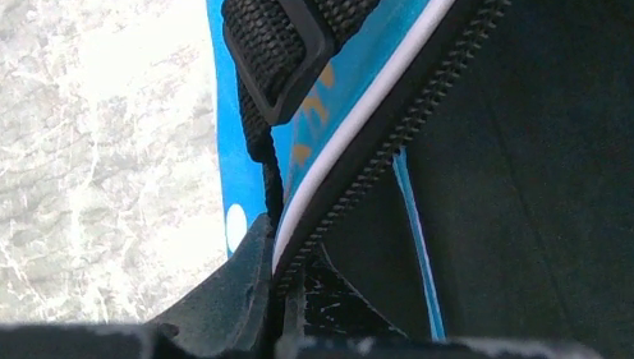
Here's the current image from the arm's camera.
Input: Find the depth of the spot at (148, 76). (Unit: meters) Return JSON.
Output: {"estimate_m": 0.270}
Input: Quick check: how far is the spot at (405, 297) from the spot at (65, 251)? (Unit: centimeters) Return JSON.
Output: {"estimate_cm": 18.7}
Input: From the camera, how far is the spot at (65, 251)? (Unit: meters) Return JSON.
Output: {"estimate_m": 0.303}
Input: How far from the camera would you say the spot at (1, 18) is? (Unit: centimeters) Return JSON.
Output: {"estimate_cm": 25.7}
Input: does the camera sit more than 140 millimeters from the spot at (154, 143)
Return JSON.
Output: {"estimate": true}
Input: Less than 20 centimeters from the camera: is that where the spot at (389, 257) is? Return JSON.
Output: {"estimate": false}
